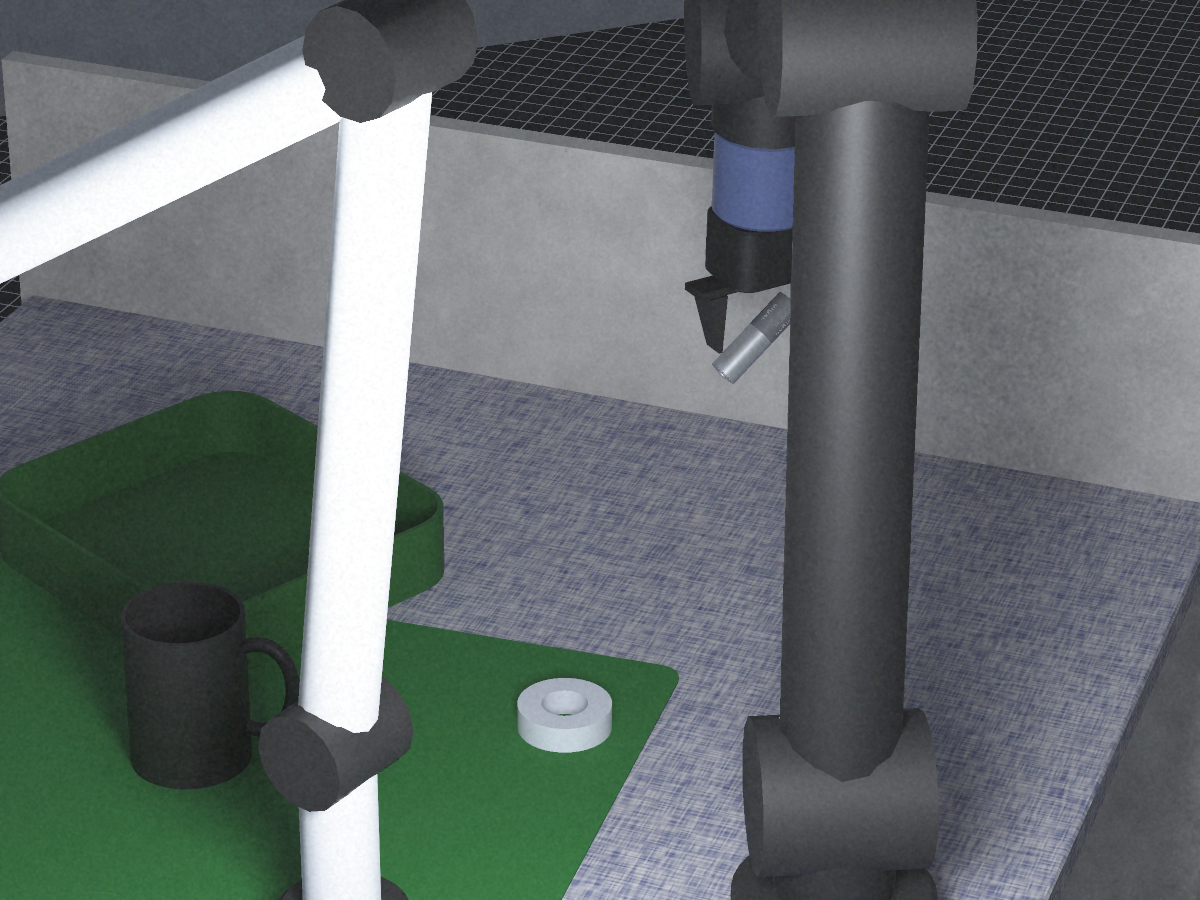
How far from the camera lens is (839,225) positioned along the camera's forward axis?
6.415 feet

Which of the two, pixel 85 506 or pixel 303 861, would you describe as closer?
pixel 303 861

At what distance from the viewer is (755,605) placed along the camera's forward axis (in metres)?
2.557

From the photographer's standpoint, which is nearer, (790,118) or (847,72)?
(847,72)

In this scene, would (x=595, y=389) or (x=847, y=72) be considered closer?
(x=847, y=72)

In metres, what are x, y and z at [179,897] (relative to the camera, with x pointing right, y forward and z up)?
(-0.268, 2.231, -0.285)

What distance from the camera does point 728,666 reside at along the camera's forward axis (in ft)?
8.147

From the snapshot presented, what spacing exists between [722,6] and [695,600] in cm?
48.7

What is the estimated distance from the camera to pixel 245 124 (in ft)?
6.146

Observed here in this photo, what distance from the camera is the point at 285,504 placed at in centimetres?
267.7

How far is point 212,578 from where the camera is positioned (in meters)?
2.578

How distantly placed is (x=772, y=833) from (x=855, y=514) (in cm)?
21.3

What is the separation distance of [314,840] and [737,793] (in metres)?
0.346

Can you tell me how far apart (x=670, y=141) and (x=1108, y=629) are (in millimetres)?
2381

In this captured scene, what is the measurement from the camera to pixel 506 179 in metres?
2.788

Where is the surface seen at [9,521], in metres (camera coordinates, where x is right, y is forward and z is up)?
(-0.434, 2.575, -0.053)

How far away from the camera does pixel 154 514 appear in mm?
2662
